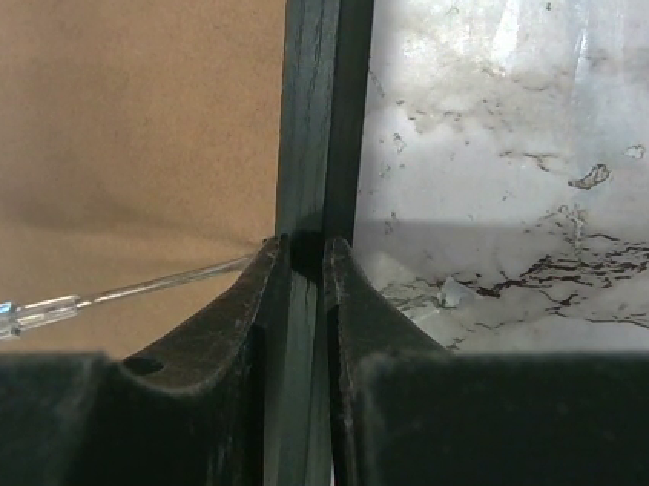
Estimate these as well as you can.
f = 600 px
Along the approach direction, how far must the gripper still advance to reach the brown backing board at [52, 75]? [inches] around 2.9 in
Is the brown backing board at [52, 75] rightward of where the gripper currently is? no
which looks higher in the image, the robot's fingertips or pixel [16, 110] pixel [16, 110]
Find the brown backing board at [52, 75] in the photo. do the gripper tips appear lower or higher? lower
